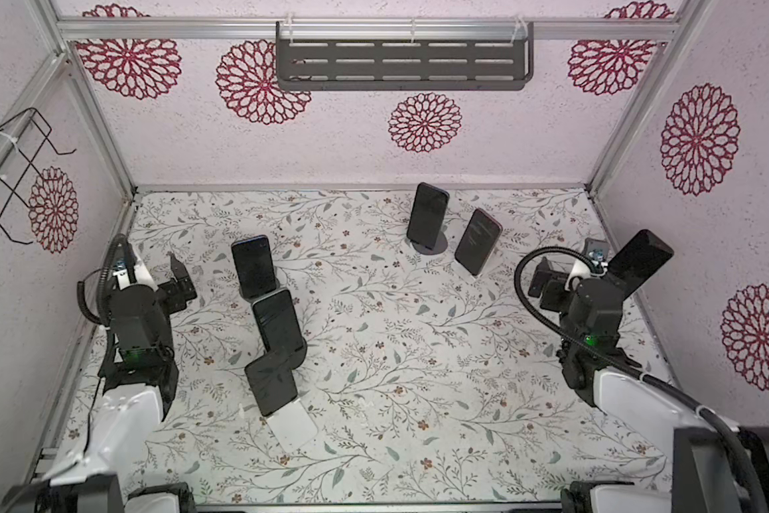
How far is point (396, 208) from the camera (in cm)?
120.5
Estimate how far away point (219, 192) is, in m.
1.237
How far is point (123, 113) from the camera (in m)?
1.111
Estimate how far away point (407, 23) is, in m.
0.941
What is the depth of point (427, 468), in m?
0.824
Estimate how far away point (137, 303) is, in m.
0.647
